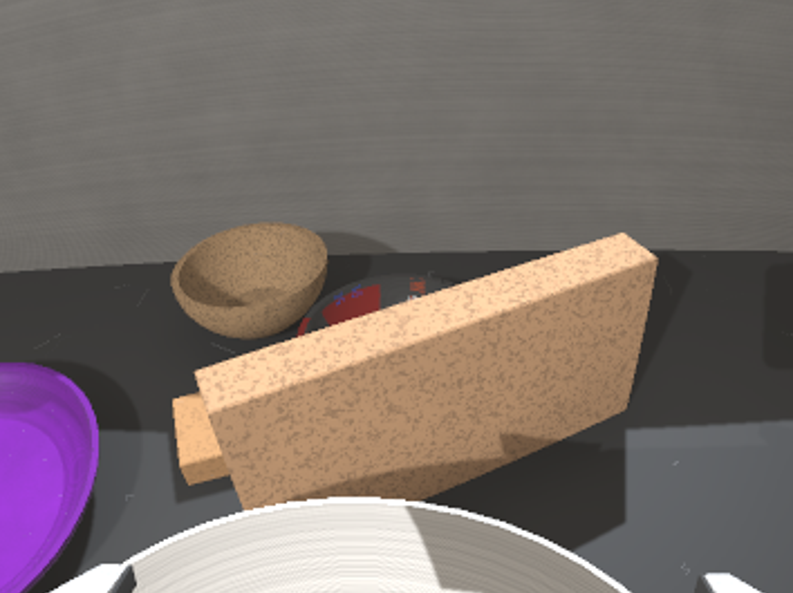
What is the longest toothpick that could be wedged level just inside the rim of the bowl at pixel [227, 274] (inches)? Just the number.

3.5

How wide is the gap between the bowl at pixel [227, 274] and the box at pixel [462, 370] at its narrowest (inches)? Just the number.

4.1

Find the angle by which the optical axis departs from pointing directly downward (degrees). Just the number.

54

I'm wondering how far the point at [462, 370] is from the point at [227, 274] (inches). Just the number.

9.0

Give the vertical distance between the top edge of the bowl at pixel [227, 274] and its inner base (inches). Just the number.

1.4

